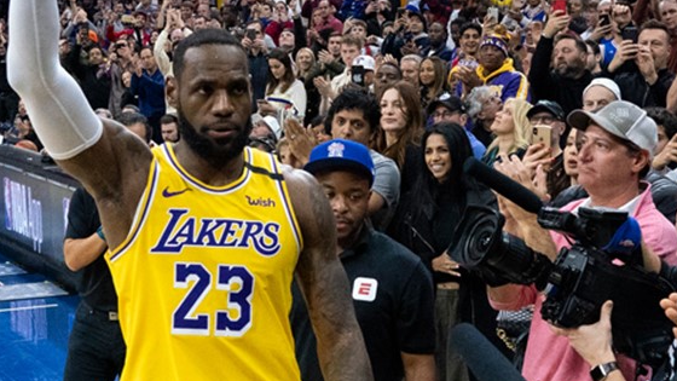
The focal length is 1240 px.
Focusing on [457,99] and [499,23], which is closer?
[457,99]

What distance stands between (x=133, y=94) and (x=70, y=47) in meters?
1.32

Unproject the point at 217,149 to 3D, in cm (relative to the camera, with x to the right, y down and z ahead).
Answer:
(-32, -11, 327)

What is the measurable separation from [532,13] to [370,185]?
7.49 m

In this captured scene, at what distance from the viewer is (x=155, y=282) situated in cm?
320

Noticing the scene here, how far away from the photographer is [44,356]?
27.3 ft

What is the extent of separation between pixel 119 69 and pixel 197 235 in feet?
35.5

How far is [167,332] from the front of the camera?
10.5 ft

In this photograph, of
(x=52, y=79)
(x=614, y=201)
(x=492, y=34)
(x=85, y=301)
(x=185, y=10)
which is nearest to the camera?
(x=52, y=79)

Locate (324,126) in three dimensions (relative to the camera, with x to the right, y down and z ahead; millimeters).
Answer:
(-87, -392, 7609)

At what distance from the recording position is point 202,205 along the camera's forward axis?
3247mm

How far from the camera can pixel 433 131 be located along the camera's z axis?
5945 mm

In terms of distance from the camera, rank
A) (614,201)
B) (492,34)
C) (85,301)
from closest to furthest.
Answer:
1. (614,201)
2. (85,301)
3. (492,34)

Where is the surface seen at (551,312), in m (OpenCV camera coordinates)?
(0.57, 0.33, 3.41)

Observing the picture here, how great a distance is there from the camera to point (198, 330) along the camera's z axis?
3.19 meters

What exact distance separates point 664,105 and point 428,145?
2.45 m

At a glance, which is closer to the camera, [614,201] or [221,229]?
[221,229]

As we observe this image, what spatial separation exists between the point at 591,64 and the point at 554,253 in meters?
4.52

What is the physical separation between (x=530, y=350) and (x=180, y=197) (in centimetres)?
148

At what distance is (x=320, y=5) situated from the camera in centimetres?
1334

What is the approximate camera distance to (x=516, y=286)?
4.30 m

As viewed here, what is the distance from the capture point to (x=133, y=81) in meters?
13.3

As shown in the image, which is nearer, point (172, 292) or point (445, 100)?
point (172, 292)
